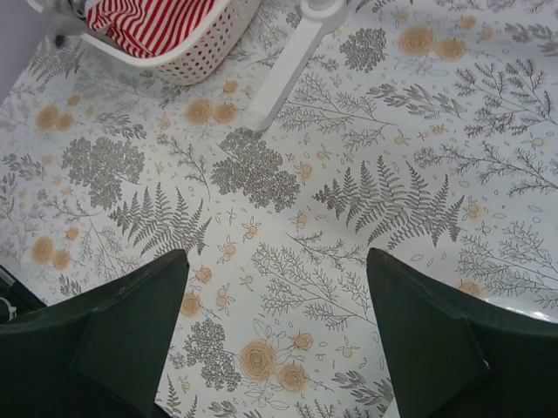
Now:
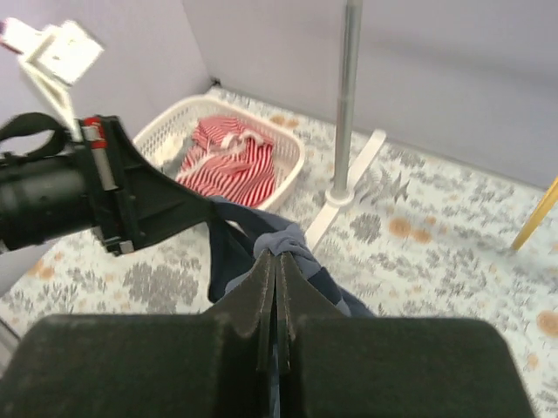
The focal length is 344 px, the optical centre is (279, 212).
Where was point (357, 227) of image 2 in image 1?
[351, 50]
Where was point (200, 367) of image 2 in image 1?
on the gripper
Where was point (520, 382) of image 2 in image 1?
on the gripper
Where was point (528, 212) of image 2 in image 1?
out of view
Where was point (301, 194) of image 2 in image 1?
[270, 14]
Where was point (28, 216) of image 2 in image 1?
moved
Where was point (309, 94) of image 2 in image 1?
out of view
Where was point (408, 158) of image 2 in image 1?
out of view
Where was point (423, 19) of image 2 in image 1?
out of view
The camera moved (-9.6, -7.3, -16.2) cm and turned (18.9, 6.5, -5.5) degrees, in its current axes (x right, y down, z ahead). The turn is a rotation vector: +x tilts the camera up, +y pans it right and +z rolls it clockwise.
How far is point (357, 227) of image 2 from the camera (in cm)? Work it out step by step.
Same point in image 1: (351, 50)
Lens distortion: small
Without the rotation = (351, 50) rotated by (-18.9, -6.5, 5.5) degrees = (315, 180)
Shift in y = 180 - 227 = -47 px
Pixels from centre = 180 - 212 = -32 px
Depth = (focal length × move down - pixels from centre × move ahead) / shift = (344 × (-7.3) - (-32) × (-16.2)) / (-47) = (-2511.2 - 518.4) / (-47) = -3029.6 / (-47) = 64.5 cm
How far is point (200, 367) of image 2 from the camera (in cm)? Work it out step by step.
Same point in image 1: it moves with the camera, so can't triangulate
Depth by eye ≈ 3.2 cm
